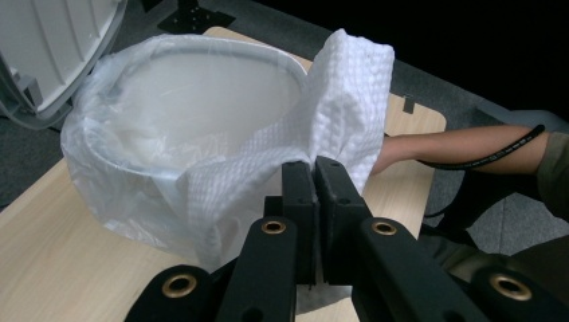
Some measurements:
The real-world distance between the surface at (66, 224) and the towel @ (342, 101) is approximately 50 cm.
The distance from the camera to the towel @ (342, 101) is 12 cm.
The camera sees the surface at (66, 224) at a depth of 44 cm.
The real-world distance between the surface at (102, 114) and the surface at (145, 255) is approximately 25 cm.
